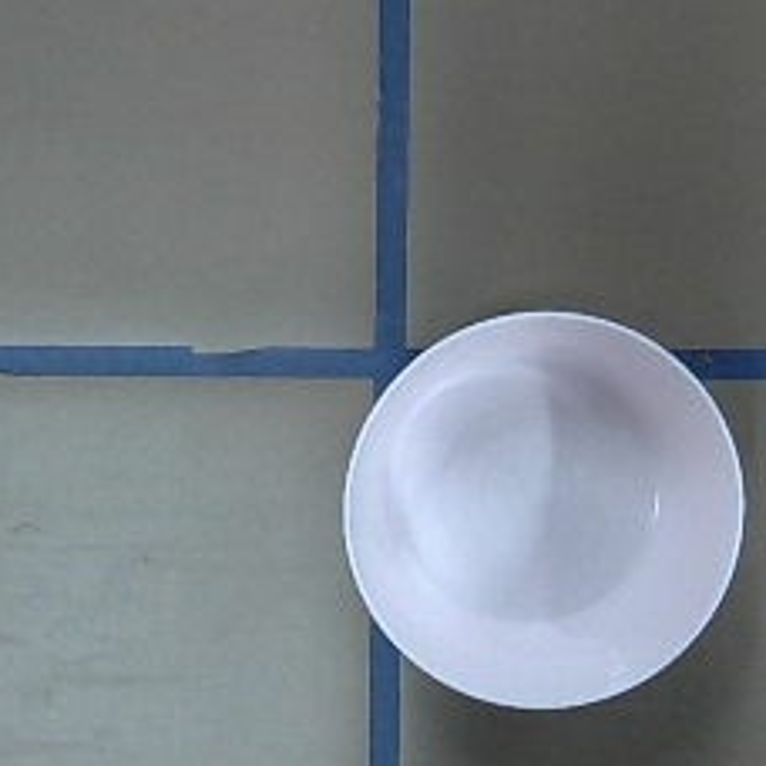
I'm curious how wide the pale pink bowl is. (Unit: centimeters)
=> About 12.1 cm.
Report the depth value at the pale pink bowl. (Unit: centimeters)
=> 51.0 cm, roughly.
